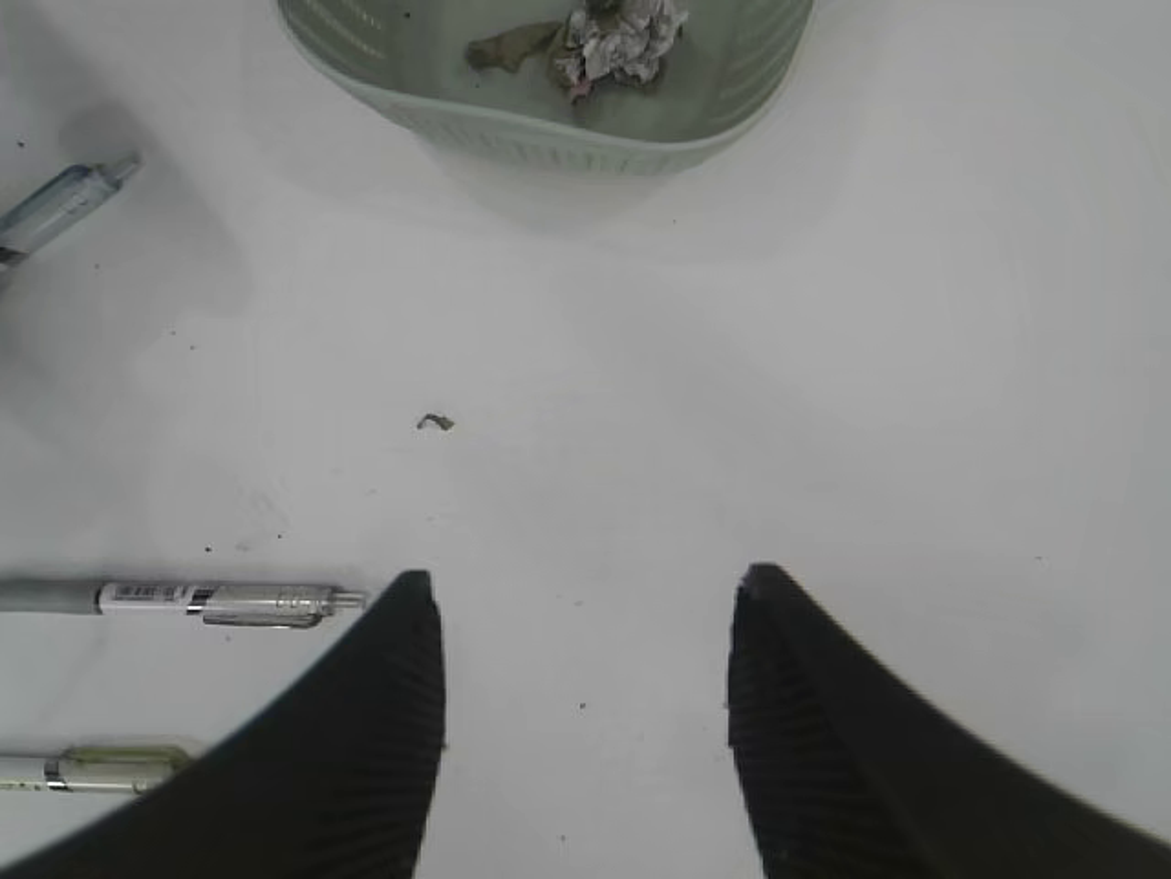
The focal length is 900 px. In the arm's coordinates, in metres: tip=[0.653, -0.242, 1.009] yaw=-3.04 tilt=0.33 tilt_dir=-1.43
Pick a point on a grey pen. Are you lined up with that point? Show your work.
Grey pen: at (269, 605)
Going straight down, the gripper lands at: (577, 415)
Offset right in the image ≈ -0.114 m
Offset up in the image ≈ -0.069 m
Image right, in the arm's axes = (cos(yaw), sin(yaw)) = (cos(-3.04), sin(-3.04)) = (-0.995, -0.101)
Image up, in the arm's axes = (-sin(yaw), cos(yaw)) = (0.101, -0.995)
Move = offset right * image right + offset up * image up = -0.114 * (-0.995, -0.101) + (-0.069) * (0.101, -0.995) = (0.106, 0.080) m
Target = tip + move = (0.653, -0.242) + (0.106, 0.080) = (0.759, -0.162) m
Length of the move = sqrt(0.106^2 + 0.080^2) = 0.133 m
Lined up (within 0.02 m)? 0.133 >= 0.02, so no
